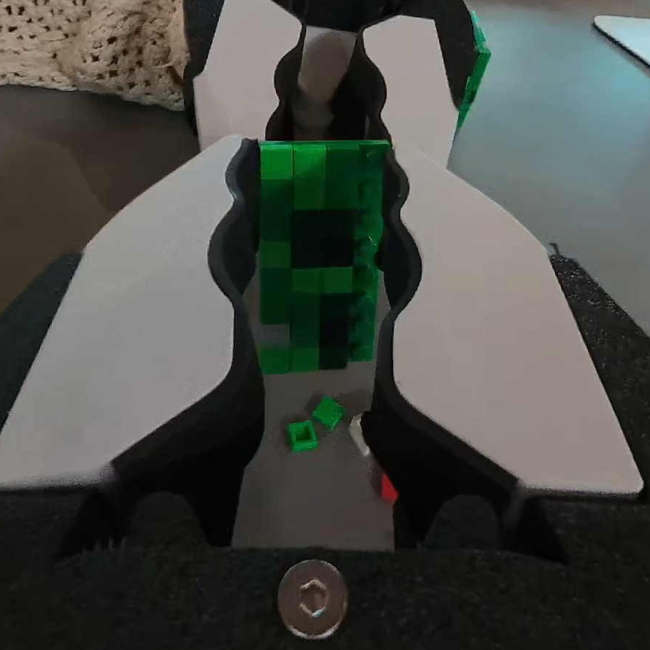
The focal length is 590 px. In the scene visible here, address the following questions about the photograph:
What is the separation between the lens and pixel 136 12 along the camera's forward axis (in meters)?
0.250

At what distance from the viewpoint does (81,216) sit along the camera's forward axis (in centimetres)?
23.3

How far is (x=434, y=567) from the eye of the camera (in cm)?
5.8

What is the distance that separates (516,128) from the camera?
35.1 centimetres

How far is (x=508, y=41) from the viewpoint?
0.443m

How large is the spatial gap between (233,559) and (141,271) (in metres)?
0.046

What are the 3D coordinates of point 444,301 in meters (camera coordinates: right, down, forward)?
(0.017, -0.005, 0.086)

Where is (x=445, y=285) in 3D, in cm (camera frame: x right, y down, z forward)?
(1.8, -0.7, 8.8)

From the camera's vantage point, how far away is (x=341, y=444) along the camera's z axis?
19.9 centimetres

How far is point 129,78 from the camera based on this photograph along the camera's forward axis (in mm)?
267

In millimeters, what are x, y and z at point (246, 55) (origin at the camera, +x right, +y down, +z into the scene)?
(-24, -82, 162)

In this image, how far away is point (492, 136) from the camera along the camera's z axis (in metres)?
0.340

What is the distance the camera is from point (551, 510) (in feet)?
0.218
